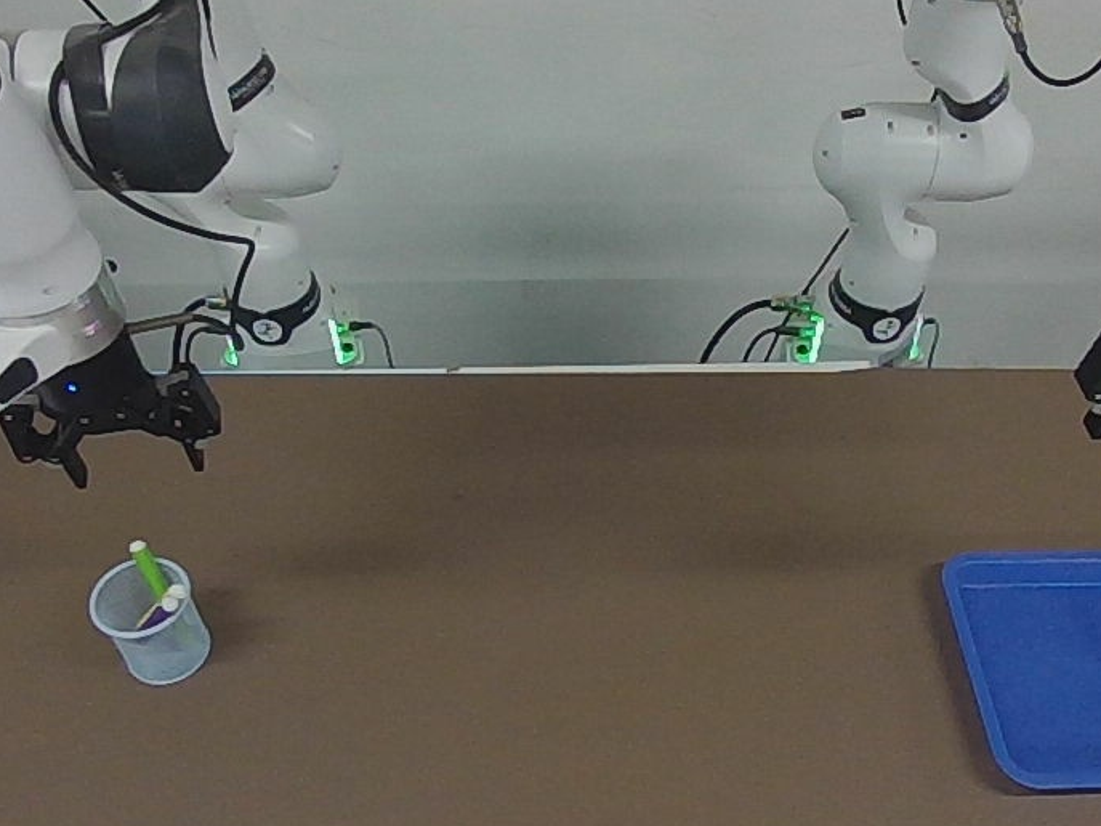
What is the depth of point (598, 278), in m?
1.908
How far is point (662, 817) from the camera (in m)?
0.914
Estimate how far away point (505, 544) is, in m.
1.092
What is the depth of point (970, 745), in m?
0.952
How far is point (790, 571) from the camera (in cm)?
107.6
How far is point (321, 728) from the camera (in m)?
0.958
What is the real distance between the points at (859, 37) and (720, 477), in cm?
87.2
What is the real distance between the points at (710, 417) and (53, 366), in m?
0.760
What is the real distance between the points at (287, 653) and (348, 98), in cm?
102.8
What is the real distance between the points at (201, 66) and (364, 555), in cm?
55.6
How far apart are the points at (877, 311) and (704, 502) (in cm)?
39.7
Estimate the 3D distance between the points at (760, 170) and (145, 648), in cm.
132.4
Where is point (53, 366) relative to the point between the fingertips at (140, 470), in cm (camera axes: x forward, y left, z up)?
-17.8, -2.5, 5.1
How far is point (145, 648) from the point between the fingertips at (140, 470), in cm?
21.1
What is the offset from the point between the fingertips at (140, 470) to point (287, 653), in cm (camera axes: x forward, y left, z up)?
19.7, -6.2, -16.9
